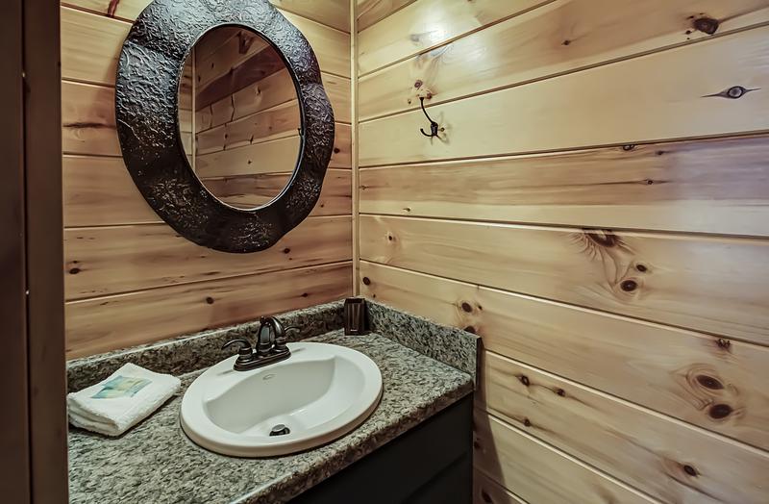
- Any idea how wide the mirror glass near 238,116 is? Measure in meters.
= 0.31
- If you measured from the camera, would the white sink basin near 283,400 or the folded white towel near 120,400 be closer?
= folded white towel
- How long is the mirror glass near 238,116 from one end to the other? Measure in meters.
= 0.48
